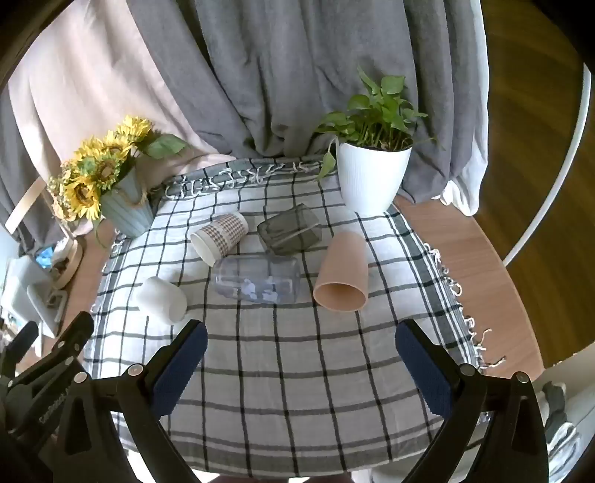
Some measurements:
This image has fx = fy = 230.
Question: What depth does the camera see the spot at 447,110 at?
(A) 23.3 in
(B) 49.2 in
(C) 11.0 in
Answer: (C) 11.0 in

Question: What depth does the camera see the spot at 431,239 at?
(A) 10.3 in
(B) 6.7 in
(C) 15.9 in
Answer: (C) 15.9 in

Question: What depth does the camera see the spot at 407,151 at?
(A) 37.1 in
(B) 21.8 in
(C) 63.1 in
(D) 12.8 in
Answer: (D) 12.8 in

Question: What depth does the camera see the spot at 396,256 at?
(A) 9.8 in
(B) 14.9 in
Answer: (B) 14.9 in

Question: What depth does the camera see the spot at 319,108 at?
(A) 65.9 in
(B) 8.3 in
(C) 16.6 in
(D) 33.1 in
Answer: (C) 16.6 in

